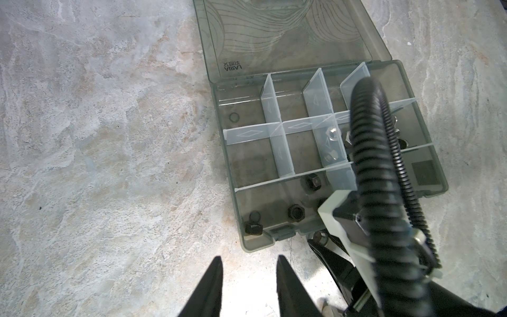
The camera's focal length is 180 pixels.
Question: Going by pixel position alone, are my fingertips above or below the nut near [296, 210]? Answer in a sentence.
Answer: In the image, the fingertips are below the nut near [296, 210].

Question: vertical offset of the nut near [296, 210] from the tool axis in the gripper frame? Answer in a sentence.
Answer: Move 82 mm down.

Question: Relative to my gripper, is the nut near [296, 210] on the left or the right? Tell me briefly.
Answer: right

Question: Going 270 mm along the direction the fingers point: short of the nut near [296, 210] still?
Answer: no

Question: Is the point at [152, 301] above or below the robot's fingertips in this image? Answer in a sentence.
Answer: The point at [152, 301] appears below the robot's fingertips in the image.

